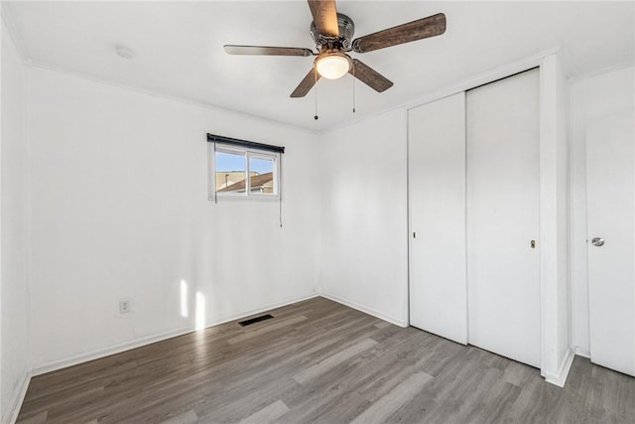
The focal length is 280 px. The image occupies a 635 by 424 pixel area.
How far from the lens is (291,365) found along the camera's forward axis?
2318 millimetres

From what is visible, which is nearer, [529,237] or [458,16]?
[458,16]

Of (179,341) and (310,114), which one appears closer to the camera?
(179,341)

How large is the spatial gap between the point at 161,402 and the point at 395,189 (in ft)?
9.29

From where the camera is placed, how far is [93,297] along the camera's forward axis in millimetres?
2432

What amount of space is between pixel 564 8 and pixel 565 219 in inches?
61.4

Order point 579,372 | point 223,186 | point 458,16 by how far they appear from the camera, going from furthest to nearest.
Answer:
1. point 223,186
2. point 579,372
3. point 458,16

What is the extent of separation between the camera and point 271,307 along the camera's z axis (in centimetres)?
360

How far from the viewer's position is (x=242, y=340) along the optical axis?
2777 mm

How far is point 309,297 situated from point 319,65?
3.20 metres

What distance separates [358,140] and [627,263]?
273 cm

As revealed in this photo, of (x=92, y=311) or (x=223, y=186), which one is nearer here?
(x=92, y=311)

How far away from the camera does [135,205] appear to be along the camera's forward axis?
2.64 metres

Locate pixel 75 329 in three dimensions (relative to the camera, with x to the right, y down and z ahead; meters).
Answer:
(-2.06, 1.00, 2.36)

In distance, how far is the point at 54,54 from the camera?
2.07m

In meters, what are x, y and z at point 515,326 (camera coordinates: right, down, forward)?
(1.68, 0.97, 2.36)

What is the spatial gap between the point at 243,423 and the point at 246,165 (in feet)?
8.58

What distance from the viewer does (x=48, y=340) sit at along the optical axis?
2244 millimetres

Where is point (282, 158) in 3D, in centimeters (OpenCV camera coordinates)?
(-48, -73, 377)

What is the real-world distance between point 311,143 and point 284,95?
1.29 metres

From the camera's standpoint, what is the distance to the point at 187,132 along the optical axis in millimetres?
2959

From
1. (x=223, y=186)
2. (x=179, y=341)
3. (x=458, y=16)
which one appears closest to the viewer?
(x=458, y=16)

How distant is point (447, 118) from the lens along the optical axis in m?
2.73
